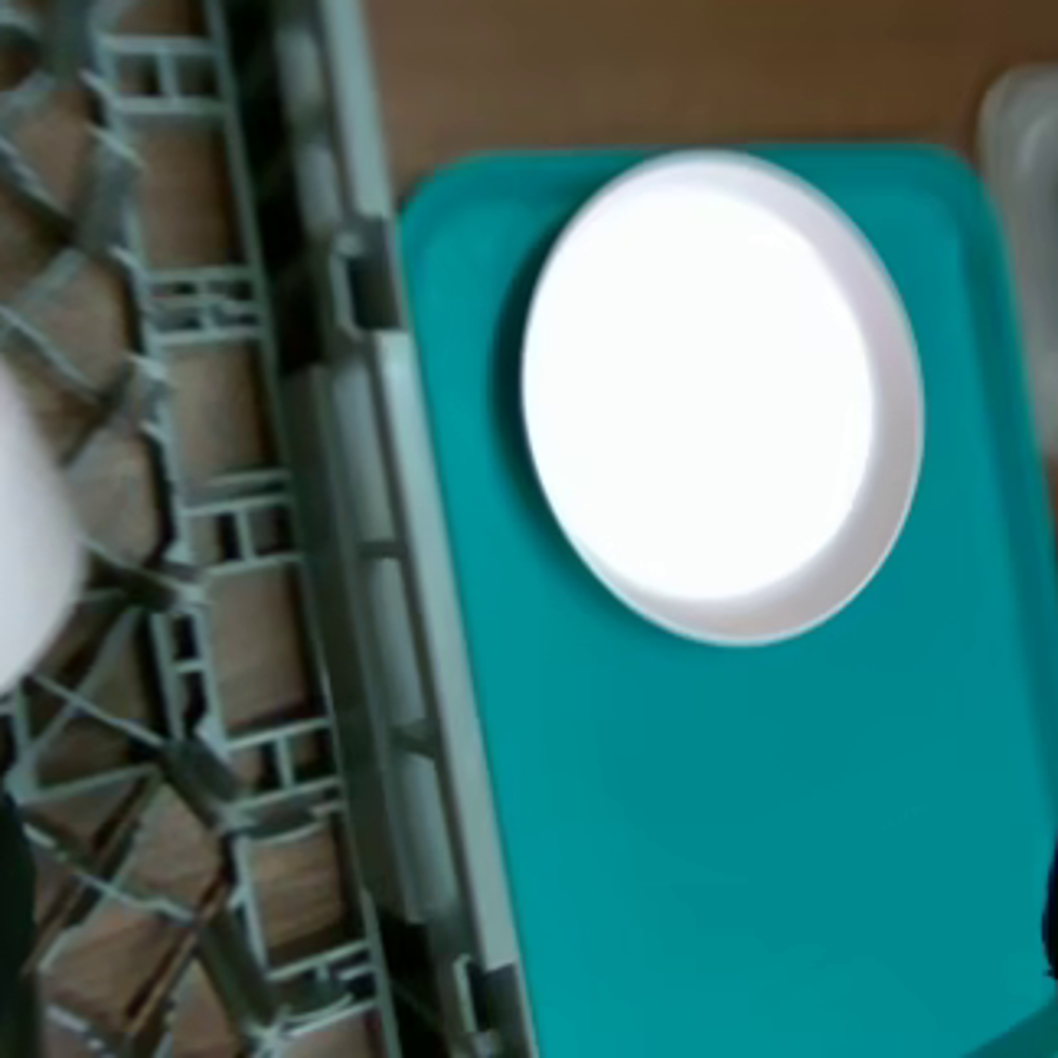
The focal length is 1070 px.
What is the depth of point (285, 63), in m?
0.286
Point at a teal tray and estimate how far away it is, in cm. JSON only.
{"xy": [782, 808], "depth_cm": 42.5}
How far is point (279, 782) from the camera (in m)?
0.323
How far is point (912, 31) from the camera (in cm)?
49.4
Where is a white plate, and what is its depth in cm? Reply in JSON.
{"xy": [723, 383], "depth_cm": 41.9}
